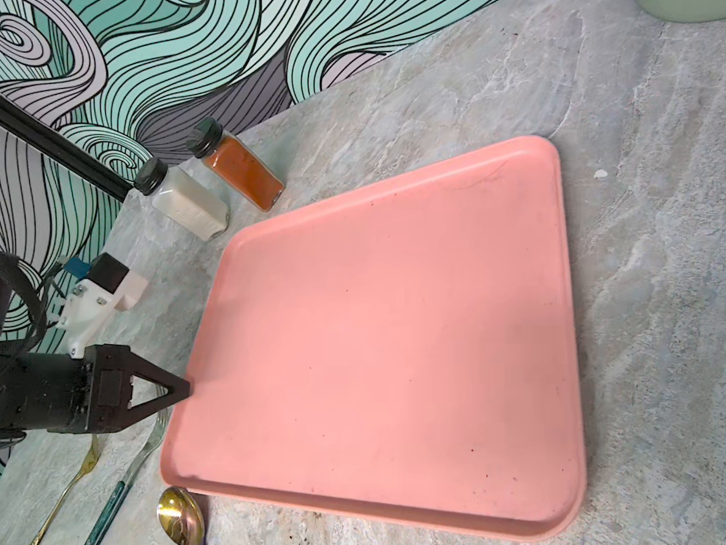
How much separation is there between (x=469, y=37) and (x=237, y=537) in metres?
0.455

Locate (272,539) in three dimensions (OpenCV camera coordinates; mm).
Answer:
(-67, 187, 302)

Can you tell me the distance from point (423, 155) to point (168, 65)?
410 mm

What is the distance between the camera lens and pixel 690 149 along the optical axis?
0.793 feet

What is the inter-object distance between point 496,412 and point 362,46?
44.0cm

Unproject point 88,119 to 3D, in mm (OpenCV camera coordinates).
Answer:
(-434, -225, 686)

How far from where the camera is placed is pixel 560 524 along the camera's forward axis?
0.675ft

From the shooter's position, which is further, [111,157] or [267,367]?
[111,157]

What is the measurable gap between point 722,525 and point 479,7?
18.53 inches

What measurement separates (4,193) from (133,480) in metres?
0.570

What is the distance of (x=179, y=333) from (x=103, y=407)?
0.155 meters

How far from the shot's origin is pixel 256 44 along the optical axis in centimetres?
54.1

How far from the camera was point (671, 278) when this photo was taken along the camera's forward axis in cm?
22.2

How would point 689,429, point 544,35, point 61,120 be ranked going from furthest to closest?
point 61,120, point 544,35, point 689,429

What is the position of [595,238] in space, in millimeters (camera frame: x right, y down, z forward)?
(144, -19, 251)

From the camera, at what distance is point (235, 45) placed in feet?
1.796

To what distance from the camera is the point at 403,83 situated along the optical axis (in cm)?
42.9

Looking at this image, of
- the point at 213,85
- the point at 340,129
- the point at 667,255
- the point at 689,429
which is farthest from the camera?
the point at 213,85

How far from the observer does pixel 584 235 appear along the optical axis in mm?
255

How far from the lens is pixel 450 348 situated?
0.905ft

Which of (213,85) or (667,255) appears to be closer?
(667,255)

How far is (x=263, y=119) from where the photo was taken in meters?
0.628
